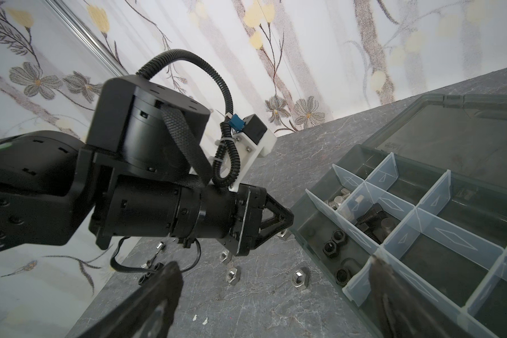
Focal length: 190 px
- How far sideways must you move the gripper to be aligned with the dark grey plastic organizer box at <460, 246>?
- 19.9 cm right.
- What's the distance to the black nut at <330, 247> from the camera position?
- 29.5 cm.
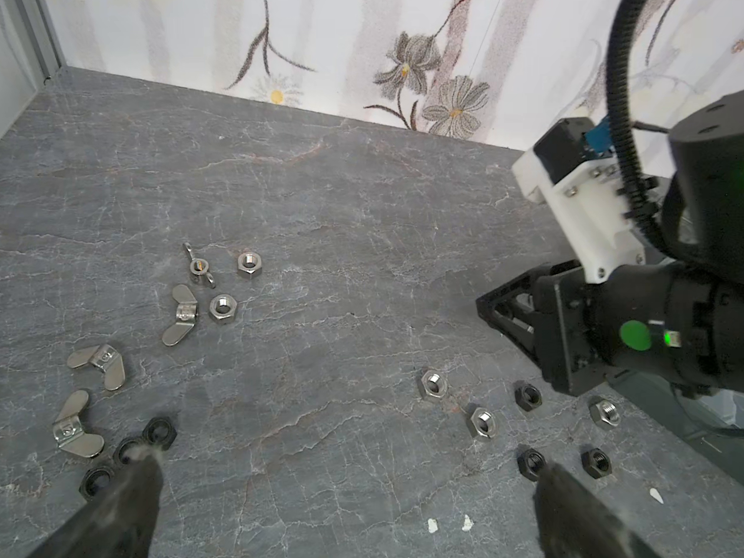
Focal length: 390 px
- How far sideways must you move the gripper to be aligned with the silver nut at <250, 265>?
- 9.6 cm left.
- What's the distance to the black nut at <595, 461> from the camera position?
- 35.5 cm.
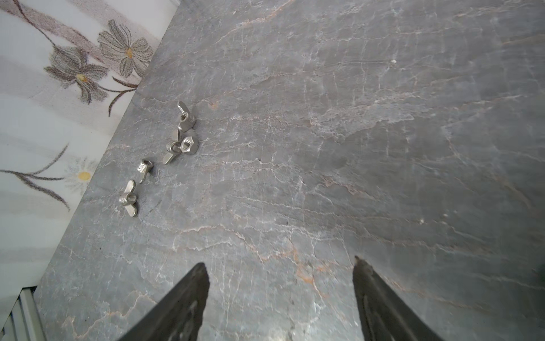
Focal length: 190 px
- How far sideways must you move the gripper to be aligned with the shiny silver hexagonal nut at <190, 143>?
- 12.8 cm left.
- What's the distance to the shiny silver hexagonal nut at <190, 143> from the camera position?
- 28.2 cm.
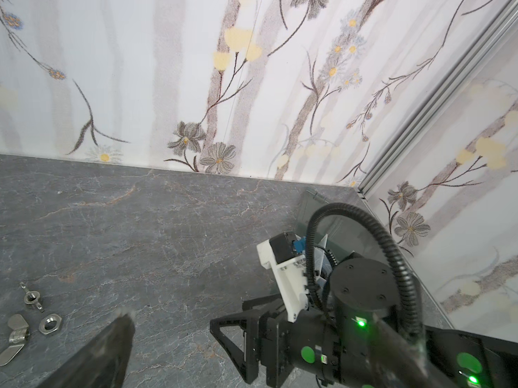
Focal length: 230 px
- How far sideways must you move the gripper to be aligned with the silver nut at <51, 323>?
- 27.8 cm left.
- What's the distance to the silver nut at <51, 323> from the camera position?
- 33.1 cm.
